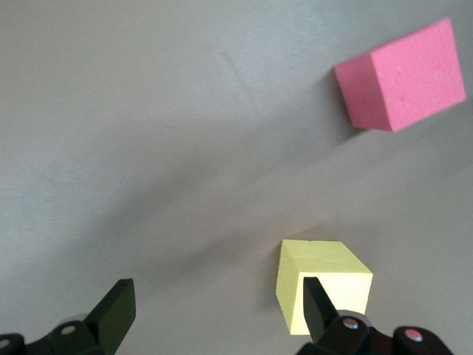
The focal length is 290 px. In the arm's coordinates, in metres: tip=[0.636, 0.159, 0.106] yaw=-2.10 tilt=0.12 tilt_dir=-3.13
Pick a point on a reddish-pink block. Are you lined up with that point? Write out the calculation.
Reddish-pink block: at (403, 75)
Where the gripper would land: (218, 216)
Offset right in the image: about 0.132 m
Offset up in the image: about 0.120 m
Image right, in the arm's axes = (cos(yaw), sin(yaw)) = (cos(-2.10), sin(-2.10)) = (-0.505, -0.863)
Image up, in the arm's axes = (-sin(yaw), cos(yaw)) = (0.863, -0.505)
Move = offset right * image right + offset up * image up = 0.132 * (-0.505, -0.863) + 0.120 * (0.863, -0.505) = (0.037, -0.175) m
New position = tip + move = (0.636, 0.159) + (0.037, -0.175) = (0.673, -0.016) m
Length of the move = sqrt(0.037^2 + (-0.175)^2) = 0.179 m
Lined up (within 0.02 m)? 0.179 >= 0.02, so no
